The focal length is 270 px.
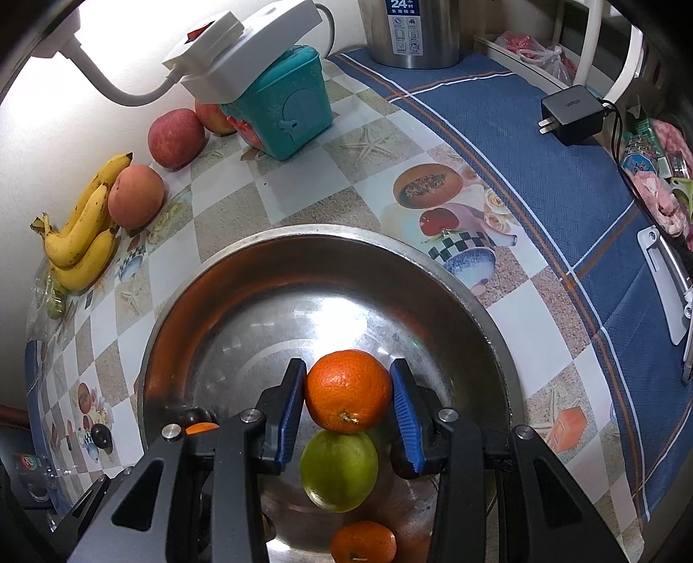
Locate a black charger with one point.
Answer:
[572,115]

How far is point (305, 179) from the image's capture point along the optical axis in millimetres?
196

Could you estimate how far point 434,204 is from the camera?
0.166 m

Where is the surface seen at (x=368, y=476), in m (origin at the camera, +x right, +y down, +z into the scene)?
(0.011, 0.084, 0.104)

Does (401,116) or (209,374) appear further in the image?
(401,116)

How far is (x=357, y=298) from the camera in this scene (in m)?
0.155

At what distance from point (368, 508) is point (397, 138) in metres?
0.270

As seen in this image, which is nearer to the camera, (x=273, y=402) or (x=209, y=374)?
(x=273, y=402)

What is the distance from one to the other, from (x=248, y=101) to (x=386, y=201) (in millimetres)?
124

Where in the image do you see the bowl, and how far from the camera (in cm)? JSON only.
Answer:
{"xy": [433, 277], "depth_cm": 12.1}

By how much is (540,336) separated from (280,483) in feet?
0.611

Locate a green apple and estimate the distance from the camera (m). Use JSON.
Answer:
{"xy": [339, 469], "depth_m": 0.102}

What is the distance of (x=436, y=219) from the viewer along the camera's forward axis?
6.40 inches

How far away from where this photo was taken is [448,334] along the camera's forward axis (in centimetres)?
12.7

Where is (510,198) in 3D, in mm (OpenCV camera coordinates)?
(120, -72, 157)

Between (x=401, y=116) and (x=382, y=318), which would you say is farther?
(x=401, y=116)

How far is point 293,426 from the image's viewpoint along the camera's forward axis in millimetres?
85

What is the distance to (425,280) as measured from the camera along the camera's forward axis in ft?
0.409

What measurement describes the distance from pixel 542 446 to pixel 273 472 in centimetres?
8.3

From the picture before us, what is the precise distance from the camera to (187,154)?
23.4 centimetres
